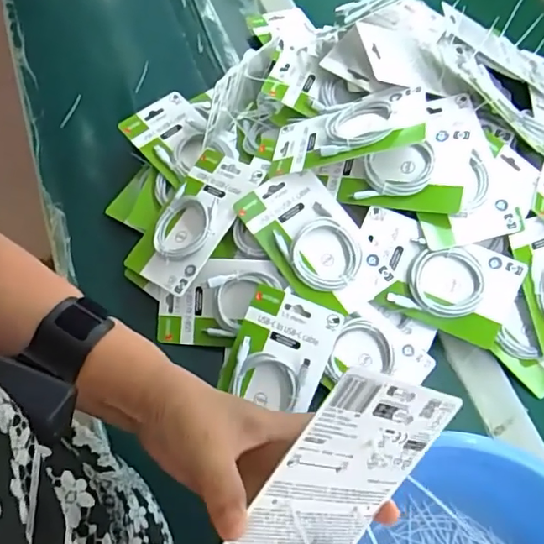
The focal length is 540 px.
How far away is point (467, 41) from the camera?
73.9 cm

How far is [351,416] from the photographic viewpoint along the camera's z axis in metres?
0.268

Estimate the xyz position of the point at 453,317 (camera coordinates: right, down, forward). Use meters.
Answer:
(0.202, 0.051, 0.601)

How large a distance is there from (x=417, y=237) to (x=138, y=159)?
38.1 cm

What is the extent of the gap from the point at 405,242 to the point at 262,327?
188mm

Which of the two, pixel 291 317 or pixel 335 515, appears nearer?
pixel 335 515

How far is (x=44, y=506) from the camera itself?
0.836 ft

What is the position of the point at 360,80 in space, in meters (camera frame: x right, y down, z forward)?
(0.111, -0.241, 0.680)

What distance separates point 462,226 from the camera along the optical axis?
60.8cm

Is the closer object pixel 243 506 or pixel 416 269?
pixel 243 506

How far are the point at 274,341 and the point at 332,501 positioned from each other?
303 mm

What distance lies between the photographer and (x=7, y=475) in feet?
0.709

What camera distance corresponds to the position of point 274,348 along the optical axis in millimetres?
592

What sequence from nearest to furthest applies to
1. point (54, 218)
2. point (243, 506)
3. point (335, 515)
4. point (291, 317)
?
point (243, 506), point (335, 515), point (291, 317), point (54, 218)

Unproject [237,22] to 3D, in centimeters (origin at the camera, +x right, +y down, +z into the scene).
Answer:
(-5.6, -40.3, 87.5)

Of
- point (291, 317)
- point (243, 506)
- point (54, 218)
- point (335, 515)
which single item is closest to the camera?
point (243, 506)

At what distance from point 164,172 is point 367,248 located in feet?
0.923

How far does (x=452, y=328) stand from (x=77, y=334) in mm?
427

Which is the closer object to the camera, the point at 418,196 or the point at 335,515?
the point at 335,515

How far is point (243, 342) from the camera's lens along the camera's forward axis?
1.923 ft

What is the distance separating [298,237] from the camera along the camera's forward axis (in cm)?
61.4

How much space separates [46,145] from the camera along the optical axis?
76.1 cm

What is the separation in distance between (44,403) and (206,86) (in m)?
0.634
